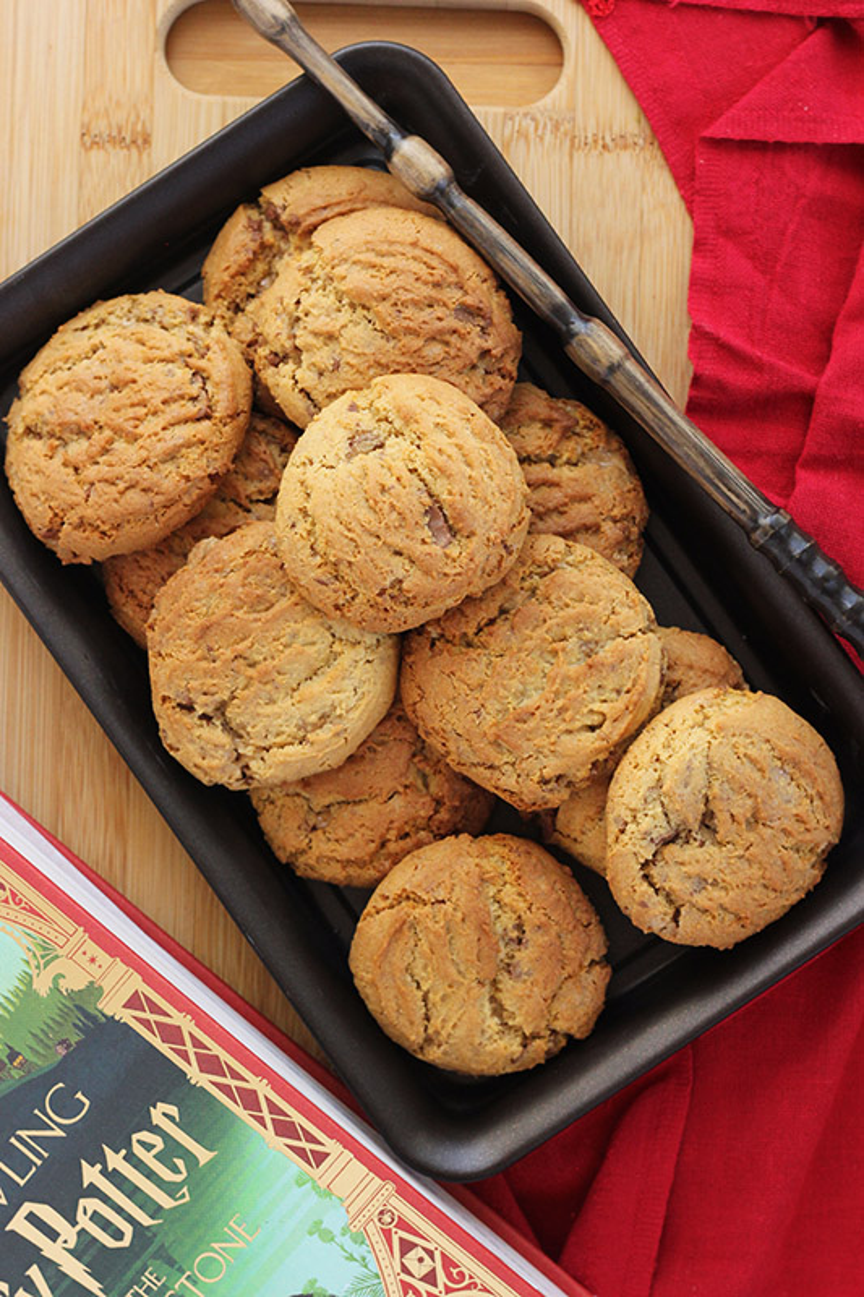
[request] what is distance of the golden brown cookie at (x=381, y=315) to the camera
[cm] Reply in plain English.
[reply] Seen from the camera, the golden brown cookie at (x=381, y=315) lies at a depth of 50.4 centimetres.
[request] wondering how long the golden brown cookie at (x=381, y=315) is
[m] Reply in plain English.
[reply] Physically, the golden brown cookie at (x=381, y=315) is about 0.072 metres in length.
